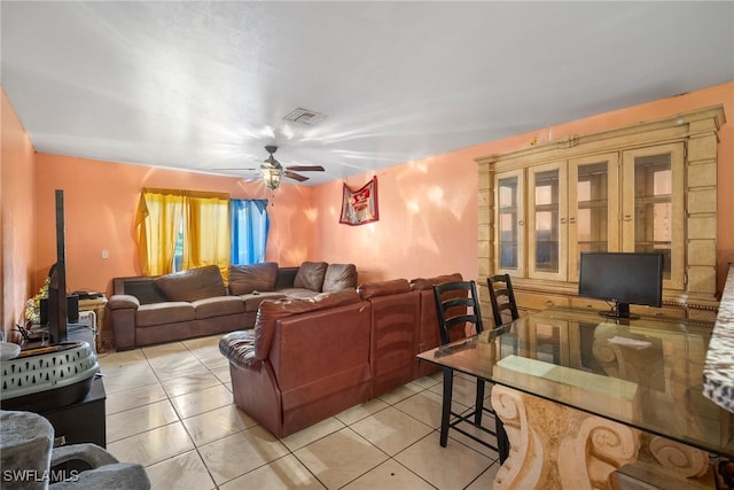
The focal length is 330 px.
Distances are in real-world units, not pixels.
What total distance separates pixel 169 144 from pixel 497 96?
11.2ft

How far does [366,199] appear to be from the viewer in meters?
5.18

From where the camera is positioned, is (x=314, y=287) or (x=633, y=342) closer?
(x=633, y=342)

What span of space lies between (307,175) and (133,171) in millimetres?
2447

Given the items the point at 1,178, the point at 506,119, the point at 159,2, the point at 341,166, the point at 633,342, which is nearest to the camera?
the point at 159,2

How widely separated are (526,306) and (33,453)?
10.4ft

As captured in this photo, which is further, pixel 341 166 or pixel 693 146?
pixel 341 166

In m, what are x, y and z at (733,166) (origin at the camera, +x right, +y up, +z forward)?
(2.60, 0.55, 2.31)

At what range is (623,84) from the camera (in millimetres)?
2355

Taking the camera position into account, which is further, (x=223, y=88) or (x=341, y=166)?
(x=341, y=166)

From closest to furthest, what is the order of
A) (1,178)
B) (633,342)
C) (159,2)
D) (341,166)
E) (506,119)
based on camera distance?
(159,2), (633,342), (1,178), (506,119), (341,166)

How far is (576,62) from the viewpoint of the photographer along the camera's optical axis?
2.07 meters

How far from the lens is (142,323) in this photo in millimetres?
3891

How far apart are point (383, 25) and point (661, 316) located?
2.68 m

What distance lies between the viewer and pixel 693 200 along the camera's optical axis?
217 cm

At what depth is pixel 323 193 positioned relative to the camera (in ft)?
20.2

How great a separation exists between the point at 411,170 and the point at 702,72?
285 cm

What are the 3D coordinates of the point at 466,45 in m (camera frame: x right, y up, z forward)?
(0.57, 1.15, 1.88)

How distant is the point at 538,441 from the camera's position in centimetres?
141

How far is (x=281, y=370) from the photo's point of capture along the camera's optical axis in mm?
2061

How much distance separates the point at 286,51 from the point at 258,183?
409cm

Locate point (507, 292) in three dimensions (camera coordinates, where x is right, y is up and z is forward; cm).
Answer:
(114, -38, 264)

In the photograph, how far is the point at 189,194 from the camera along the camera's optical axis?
497 cm
